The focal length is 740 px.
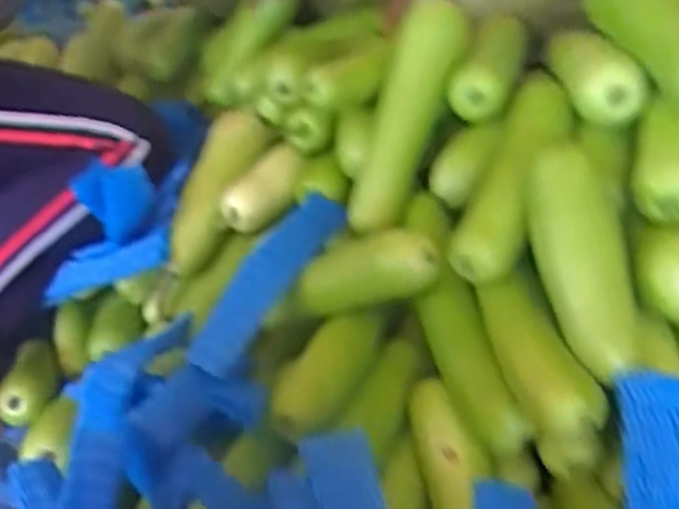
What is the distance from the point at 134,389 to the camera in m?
0.697

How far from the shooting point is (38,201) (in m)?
0.791

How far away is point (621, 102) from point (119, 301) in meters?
0.595

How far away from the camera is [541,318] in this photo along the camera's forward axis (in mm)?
624

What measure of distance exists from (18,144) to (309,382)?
1.292ft

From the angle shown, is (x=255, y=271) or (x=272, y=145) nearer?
(x=255, y=271)

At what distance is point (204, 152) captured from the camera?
0.913 metres

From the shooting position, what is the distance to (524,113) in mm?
713

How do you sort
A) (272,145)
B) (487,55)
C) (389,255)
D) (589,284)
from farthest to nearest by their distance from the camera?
(272,145) → (487,55) → (389,255) → (589,284)

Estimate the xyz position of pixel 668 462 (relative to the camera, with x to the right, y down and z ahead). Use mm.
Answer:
(232, 147, 536)

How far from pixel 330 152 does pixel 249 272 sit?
0.195m

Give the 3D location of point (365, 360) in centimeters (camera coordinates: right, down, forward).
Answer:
(2.5, 10.2, 71.9)

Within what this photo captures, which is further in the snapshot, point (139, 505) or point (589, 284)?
point (139, 505)

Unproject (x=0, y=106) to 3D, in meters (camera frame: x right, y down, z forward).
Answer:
(-0.384, -0.168, 0.826)

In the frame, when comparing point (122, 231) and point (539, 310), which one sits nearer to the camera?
point (539, 310)

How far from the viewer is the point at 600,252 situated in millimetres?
611

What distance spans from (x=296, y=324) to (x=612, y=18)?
40.3cm

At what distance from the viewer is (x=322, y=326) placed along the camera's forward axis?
73.3 centimetres

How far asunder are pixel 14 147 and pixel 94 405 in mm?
280

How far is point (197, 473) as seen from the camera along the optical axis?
610mm

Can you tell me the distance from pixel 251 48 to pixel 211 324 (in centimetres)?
44.3

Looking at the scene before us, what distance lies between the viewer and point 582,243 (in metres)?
0.613

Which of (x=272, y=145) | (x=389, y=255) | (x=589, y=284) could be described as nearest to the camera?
(x=589, y=284)
